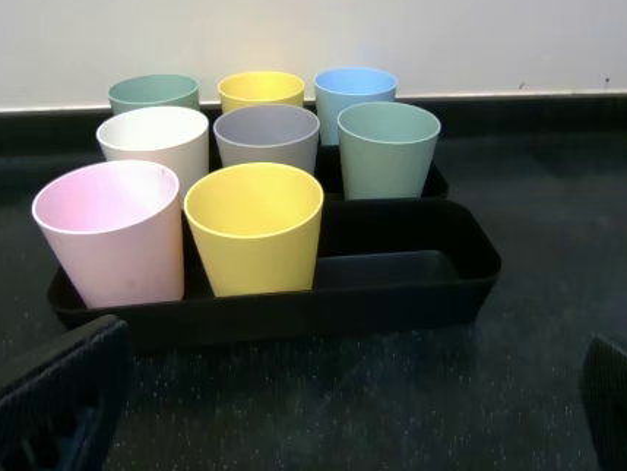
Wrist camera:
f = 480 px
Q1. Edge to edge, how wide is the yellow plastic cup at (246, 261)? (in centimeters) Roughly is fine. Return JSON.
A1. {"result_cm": 7}

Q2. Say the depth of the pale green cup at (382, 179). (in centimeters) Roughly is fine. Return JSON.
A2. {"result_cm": 36}

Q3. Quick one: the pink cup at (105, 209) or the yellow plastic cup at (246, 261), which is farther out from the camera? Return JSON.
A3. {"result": "pink cup"}

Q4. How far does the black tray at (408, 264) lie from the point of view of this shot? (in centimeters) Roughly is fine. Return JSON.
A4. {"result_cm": 35}

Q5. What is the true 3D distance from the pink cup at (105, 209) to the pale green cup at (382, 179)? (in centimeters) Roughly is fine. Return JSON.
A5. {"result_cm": 19}

